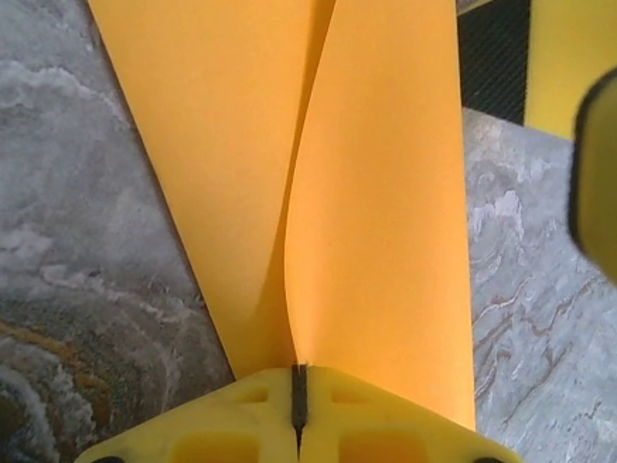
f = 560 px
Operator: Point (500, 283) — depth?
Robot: 15.1 cm
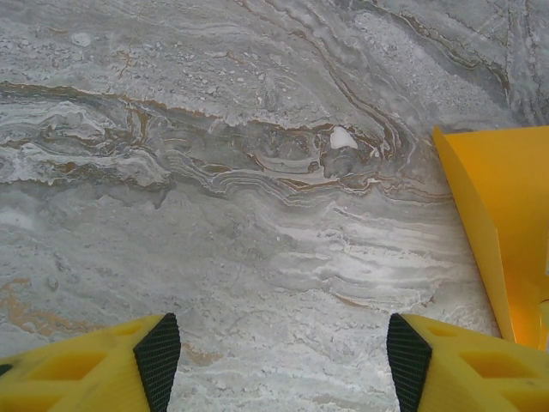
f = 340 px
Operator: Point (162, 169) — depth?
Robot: 19.8 cm
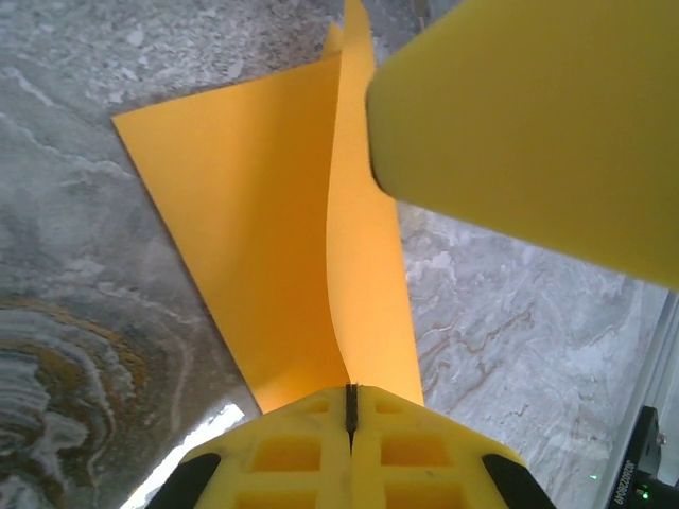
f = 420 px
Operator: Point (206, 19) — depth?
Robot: 9.6 cm
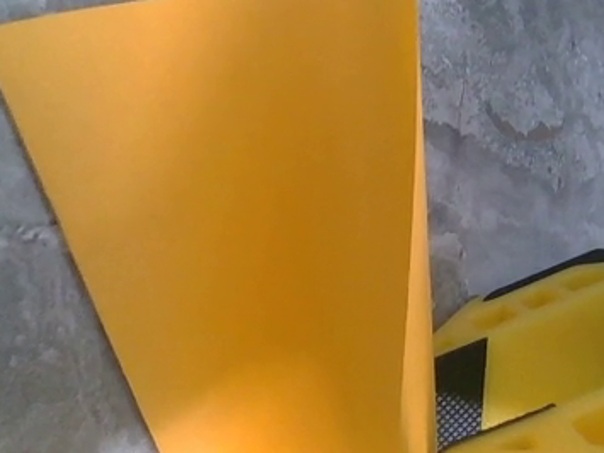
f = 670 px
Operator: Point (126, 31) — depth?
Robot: 10.8 cm
